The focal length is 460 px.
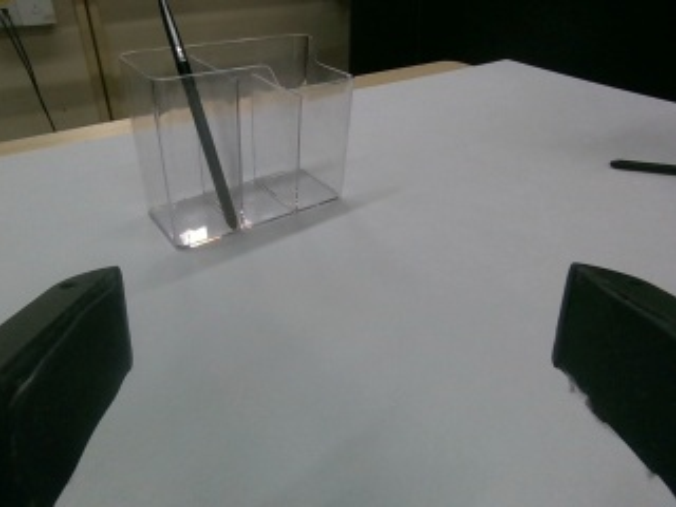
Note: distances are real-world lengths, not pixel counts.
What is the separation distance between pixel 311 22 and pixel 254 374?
5.827 feet

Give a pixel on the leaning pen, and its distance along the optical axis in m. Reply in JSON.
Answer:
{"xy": [201, 127], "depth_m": 0.233}

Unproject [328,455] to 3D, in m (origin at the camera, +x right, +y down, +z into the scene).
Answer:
(-0.004, 0.077, 0.174)

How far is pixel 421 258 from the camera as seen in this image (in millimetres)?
282

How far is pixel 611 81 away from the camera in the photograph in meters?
1.055

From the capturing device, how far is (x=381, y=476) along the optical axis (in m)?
0.169

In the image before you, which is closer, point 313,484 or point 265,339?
point 313,484

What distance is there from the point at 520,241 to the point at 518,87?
0.356 metres

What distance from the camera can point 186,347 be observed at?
0.209 meters

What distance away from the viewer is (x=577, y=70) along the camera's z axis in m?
1.108

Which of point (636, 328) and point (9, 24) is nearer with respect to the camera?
point (636, 328)

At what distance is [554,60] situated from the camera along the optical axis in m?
1.147

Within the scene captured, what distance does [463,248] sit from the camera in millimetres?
295

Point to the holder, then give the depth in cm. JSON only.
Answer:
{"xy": [243, 136], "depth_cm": 25.2}

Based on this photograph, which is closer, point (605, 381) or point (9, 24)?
point (605, 381)

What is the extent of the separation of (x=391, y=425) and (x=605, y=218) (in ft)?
0.795

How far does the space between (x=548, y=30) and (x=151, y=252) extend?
118.8 cm

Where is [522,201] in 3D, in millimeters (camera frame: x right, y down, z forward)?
(135, -38, 350)

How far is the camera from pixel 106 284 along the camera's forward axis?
8.0 cm
